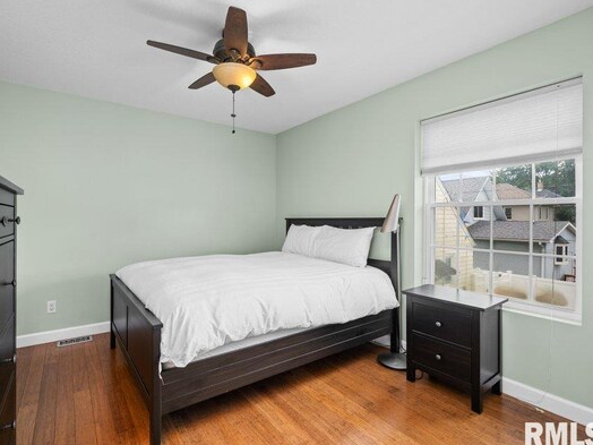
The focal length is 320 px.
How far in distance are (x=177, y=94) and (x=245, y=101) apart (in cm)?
72

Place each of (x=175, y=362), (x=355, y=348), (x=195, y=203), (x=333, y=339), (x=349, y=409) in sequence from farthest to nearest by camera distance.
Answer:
(x=195, y=203)
(x=355, y=348)
(x=333, y=339)
(x=349, y=409)
(x=175, y=362)

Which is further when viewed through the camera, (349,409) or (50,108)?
(50,108)

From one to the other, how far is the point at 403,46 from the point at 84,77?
277 cm

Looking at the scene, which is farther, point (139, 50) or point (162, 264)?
point (162, 264)

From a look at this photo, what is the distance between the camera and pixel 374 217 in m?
3.40

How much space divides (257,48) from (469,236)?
2.31 metres

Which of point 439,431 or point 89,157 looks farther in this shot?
point 89,157

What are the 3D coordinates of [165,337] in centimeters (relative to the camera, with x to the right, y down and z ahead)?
(-72, 63, 172)

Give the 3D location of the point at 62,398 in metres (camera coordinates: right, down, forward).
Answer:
(-1.64, 1.23, 2.14)

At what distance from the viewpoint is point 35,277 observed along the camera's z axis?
298 centimetres

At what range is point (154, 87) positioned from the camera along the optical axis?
3.05 meters

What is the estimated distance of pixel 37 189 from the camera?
298cm

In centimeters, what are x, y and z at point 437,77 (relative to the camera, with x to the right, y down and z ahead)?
(121, -126, 289)

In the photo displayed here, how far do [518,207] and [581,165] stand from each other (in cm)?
45

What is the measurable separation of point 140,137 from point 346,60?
8.02 feet

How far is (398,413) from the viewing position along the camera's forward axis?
7.10ft

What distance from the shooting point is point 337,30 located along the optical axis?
7.38 ft

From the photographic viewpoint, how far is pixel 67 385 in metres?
2.29

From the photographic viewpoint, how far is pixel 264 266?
2.88 meters

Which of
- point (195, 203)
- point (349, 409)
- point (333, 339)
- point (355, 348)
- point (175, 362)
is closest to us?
point (175, 362)

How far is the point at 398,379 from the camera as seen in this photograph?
2.61m

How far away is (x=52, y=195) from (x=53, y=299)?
1056mm
